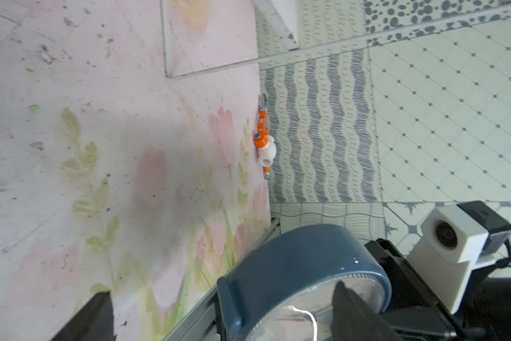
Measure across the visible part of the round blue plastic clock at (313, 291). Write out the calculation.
Physical size ≈ 11.0 cm
Edge pixels: (225, 331), (377, 263)
Size in pixels = √((377 - 225)² + (331 - 263)²) = 167 px
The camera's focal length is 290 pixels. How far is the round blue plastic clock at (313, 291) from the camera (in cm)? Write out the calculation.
Depth = focal length · physical size / size in pixels = 290 · 11.0 / 167 = 19.1 cm
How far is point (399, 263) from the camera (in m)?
0.27
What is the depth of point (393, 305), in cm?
26.0
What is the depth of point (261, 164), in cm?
65.3
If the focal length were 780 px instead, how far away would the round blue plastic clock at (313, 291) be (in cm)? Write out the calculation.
Depth = focal length · physical size / size in pixels = 780 · 11.0 / 167 = 51.4 cm
